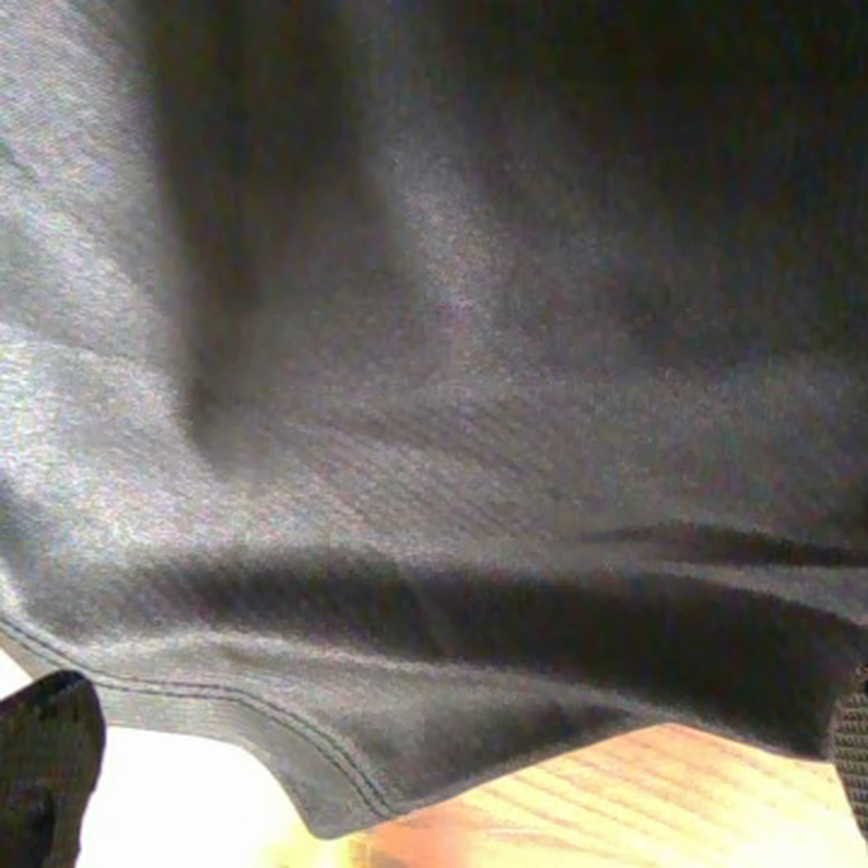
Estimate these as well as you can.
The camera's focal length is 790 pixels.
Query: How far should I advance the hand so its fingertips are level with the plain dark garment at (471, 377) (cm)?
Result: Around 2.4 cm.
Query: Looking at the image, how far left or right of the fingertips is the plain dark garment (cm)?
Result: Right by 0.1 cm.
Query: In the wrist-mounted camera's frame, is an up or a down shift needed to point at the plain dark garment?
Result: Up.
